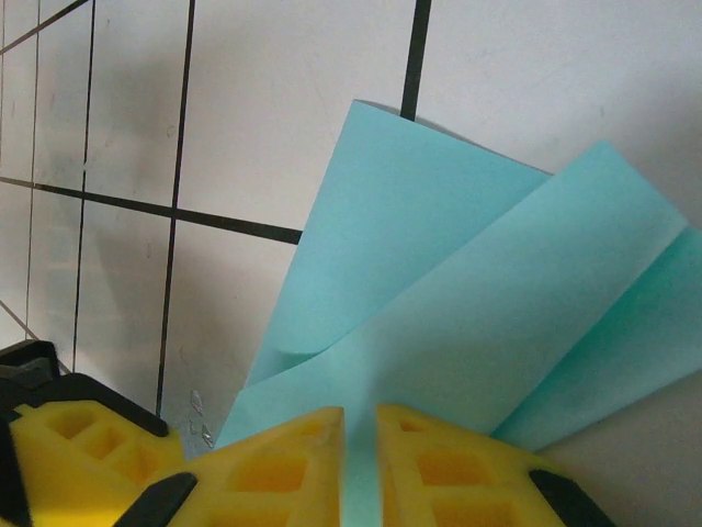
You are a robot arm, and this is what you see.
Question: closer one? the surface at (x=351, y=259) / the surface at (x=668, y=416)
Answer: the surface at (x=668, y=416)

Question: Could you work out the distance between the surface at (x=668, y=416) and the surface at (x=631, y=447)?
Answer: approx. 0.8 centimeters

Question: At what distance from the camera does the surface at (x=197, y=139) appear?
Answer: approx. 15.0 centimeters

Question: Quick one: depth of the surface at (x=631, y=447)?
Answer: approx. 6.7 centimeters

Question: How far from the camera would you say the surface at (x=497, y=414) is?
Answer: approx. 8.0 centimeters

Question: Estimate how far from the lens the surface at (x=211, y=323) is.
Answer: approx. 14.5 centimeters

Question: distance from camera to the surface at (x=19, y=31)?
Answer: approx. 30.9 centimeters

